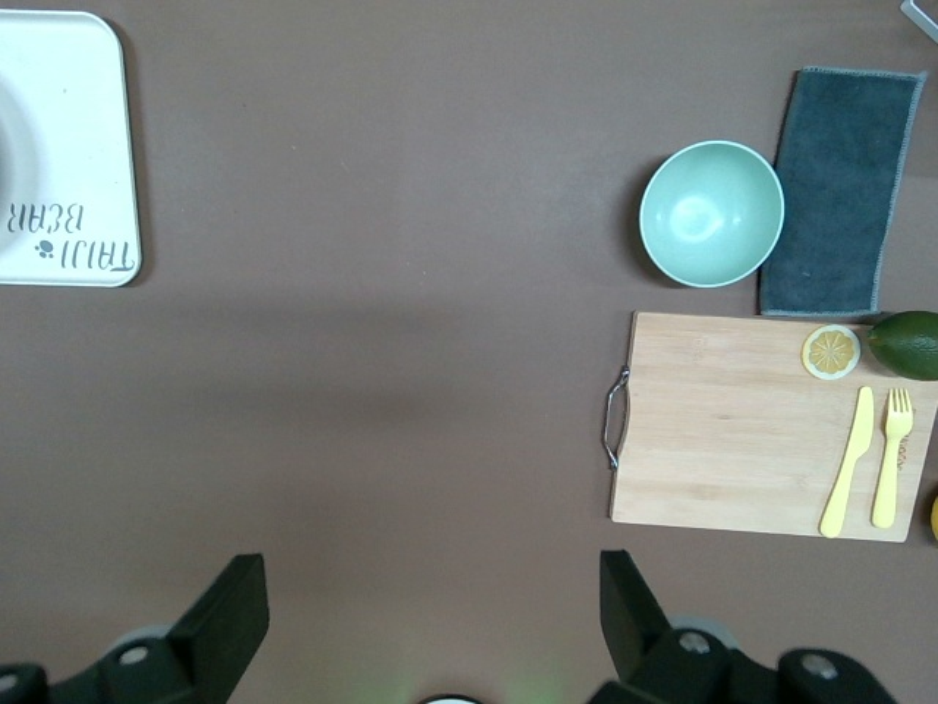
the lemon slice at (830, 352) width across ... 5.9 centimeters.
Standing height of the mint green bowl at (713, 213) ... 4.1 centimeters.
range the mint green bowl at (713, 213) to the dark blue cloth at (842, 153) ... 13.8 centimeters.
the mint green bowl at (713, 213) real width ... 13.0 centimeters.
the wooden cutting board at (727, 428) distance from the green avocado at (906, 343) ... 17.9 centimeters.
